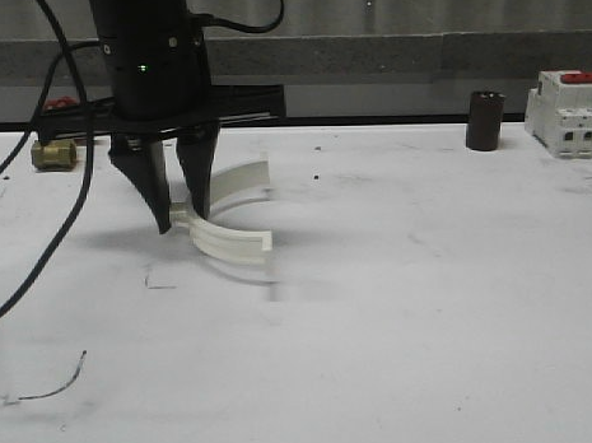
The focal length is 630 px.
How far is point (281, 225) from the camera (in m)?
0.47
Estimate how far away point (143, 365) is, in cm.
33.8
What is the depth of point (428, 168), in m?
0.56
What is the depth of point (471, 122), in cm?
58.3
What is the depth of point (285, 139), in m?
0.63
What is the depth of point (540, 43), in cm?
62.2
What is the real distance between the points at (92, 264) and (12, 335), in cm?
7.9
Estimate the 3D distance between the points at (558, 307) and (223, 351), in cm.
20.3
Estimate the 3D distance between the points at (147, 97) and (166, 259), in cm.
11.9
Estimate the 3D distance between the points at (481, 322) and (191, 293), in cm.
17.7
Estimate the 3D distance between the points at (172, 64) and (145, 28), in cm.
2.7
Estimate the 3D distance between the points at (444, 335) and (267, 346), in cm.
10.1
